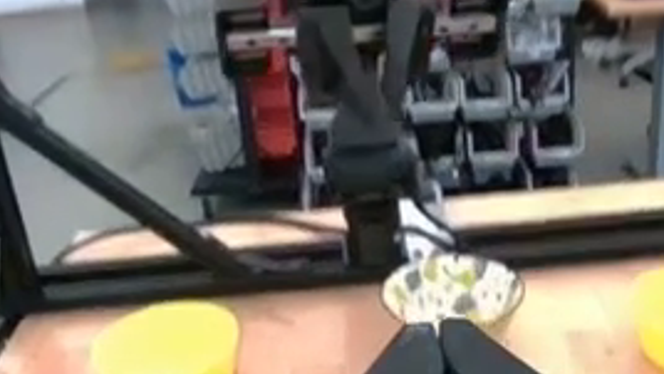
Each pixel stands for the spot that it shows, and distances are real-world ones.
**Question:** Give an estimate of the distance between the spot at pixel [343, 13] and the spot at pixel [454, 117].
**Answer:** The distance from the spot at pixel [343, 13] to the spot at pixel [454, 117] is 1.94 m.

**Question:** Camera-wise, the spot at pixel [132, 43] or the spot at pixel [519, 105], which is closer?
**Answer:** Of the spot at pixel [132, 43] and the spot at pixel [519, 105], nearest the camera position is the spot at pixel [519, 105].

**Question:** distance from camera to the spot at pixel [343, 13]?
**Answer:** The distance from the camera to the spot at pixel [343, 13] is 0.48 m.

